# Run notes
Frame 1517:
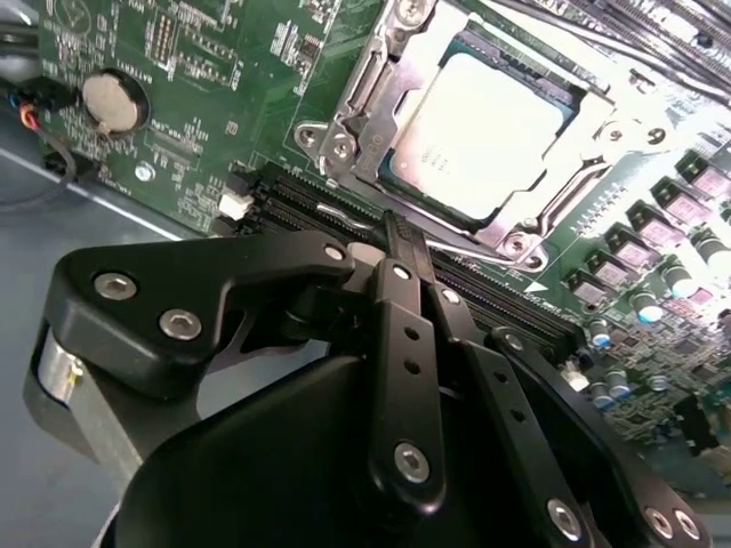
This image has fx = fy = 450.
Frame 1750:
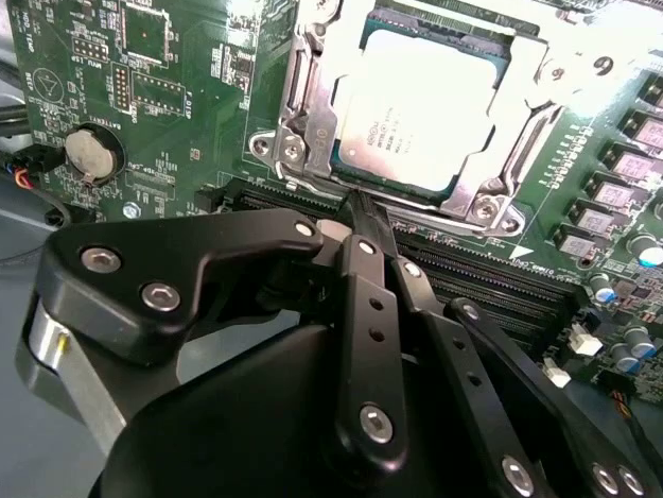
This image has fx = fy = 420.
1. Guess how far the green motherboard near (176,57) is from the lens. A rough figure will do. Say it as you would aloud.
six inches
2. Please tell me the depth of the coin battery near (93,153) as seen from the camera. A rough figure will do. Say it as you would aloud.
six inches
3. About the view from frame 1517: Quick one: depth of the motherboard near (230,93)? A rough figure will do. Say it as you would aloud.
six inches
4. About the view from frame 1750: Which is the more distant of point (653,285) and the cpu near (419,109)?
point (653,285)
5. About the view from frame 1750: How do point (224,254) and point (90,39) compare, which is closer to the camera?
point (224,254)
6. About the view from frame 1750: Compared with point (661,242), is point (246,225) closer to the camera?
yes
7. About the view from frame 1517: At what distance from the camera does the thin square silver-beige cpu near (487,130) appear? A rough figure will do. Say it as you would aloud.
five inches
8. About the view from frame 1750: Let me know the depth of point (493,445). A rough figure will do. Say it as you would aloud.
three inches
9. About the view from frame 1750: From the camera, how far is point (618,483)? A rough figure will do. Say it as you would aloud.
three inches
